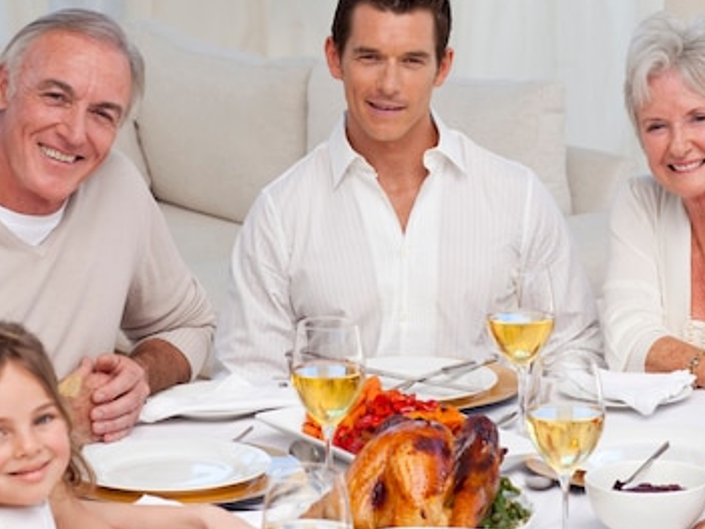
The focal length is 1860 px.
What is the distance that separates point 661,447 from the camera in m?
2.19

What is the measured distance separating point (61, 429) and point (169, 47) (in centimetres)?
357

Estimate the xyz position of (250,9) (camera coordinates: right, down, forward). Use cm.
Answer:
(-39, -96, 703)

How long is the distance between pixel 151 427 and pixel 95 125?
21.2 inches

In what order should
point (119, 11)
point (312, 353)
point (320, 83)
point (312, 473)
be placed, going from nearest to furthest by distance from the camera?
point (312, 473) → point (312, 353) → point (320, 83) → point (119, 11)

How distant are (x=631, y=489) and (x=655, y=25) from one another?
44.9 inches

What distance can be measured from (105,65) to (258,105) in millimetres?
2225

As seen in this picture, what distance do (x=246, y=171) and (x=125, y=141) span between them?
41cm

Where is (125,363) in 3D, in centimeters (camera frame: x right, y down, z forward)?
(-30, 13, 245)

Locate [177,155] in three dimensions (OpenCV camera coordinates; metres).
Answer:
(-0.49, -0.30, 5.16)

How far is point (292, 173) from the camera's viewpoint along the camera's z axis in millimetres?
3097

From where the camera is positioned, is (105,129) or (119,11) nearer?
(105,129)

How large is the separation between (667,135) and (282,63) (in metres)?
2.25

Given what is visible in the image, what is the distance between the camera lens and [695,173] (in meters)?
2.88

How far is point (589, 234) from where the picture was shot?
4135 mm

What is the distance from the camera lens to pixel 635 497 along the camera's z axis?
1.89m

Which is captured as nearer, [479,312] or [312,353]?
[312,353]

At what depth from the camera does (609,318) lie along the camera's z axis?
292 centimetres

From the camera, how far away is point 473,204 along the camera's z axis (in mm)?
3079

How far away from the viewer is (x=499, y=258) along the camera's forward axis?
308 cm

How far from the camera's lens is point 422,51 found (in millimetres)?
3028

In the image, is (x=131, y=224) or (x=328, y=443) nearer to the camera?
(x=328, y=443)

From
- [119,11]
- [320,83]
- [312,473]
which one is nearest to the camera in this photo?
[312,473]
